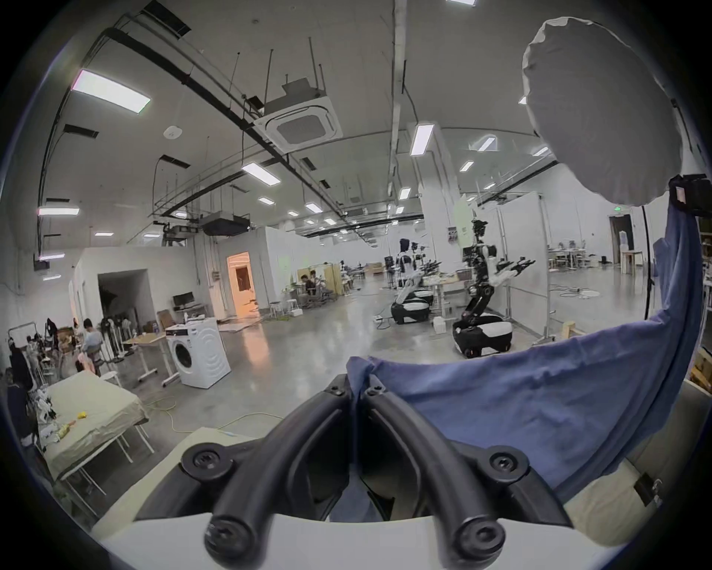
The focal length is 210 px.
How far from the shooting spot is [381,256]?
7.479 metres

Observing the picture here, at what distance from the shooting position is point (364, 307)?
566.0 centimetres

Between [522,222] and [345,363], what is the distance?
9.759ft

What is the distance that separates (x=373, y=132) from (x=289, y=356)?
6336mm

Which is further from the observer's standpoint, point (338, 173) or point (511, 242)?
point (338, 173)

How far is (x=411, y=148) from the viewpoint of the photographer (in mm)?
3703

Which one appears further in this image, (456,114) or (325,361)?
(456,114)

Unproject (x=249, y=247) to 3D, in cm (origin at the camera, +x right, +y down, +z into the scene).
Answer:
(-354.0, -127.8, 634.8)

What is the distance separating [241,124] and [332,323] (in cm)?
426.5

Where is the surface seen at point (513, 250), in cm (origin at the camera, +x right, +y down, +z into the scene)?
(221.0, -50.0, 240.2)

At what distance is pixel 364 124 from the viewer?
486.0 cm

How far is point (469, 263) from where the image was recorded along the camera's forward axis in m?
2.223

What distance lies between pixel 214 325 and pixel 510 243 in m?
4.290

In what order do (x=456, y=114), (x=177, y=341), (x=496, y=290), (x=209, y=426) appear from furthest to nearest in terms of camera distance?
(x=456, y=114)
(x=496, y=290)
(x=177, y=341)
(x=209, y=426)

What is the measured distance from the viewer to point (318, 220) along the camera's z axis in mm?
7641

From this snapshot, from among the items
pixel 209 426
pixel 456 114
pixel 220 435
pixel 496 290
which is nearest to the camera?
pixel 220 435

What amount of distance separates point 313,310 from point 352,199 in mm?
4505

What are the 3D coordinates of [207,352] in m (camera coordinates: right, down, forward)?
(-1.908, 0.855, 2.193)

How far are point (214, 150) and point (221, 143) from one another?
37.3cm

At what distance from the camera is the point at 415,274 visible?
3682 millimetres

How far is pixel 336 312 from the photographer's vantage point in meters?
5.704

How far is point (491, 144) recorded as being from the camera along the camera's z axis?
206.53 inches

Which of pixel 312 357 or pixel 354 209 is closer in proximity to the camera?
pixel 312 357
